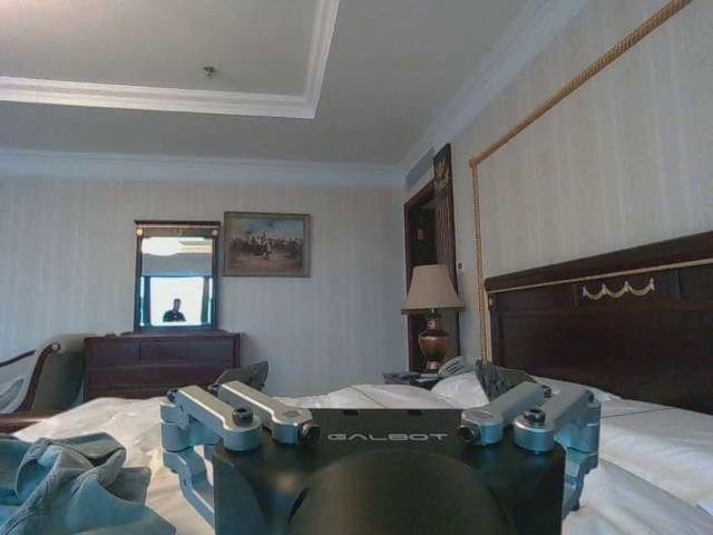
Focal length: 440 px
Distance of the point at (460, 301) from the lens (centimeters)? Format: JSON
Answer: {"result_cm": 301}
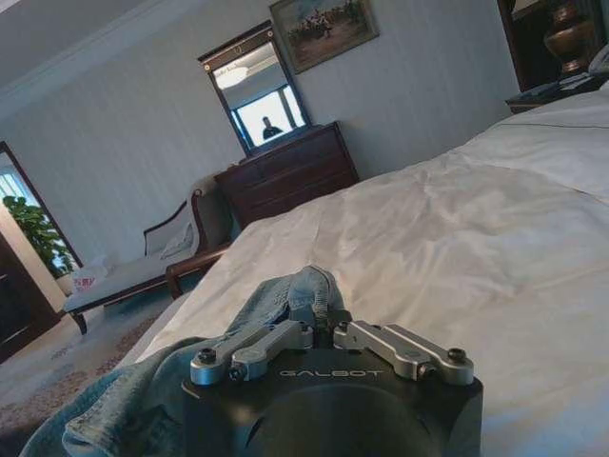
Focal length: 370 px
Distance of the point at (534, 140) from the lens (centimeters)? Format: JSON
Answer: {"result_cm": 103}
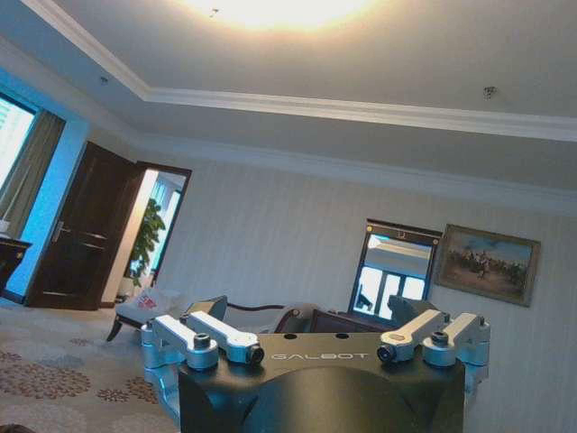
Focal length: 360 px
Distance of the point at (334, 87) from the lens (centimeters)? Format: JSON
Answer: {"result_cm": 283}
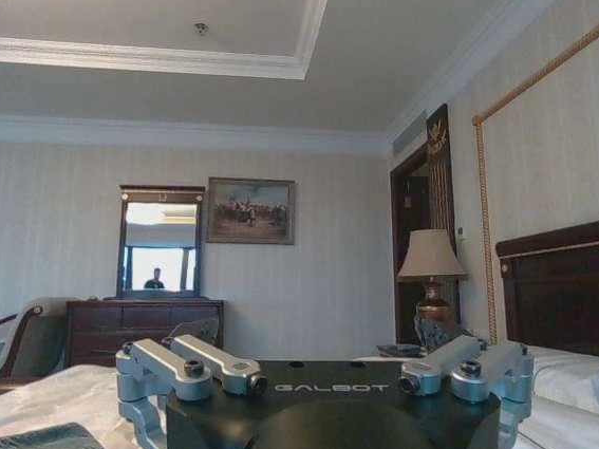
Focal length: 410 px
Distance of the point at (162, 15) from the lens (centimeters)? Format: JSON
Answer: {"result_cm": 251}
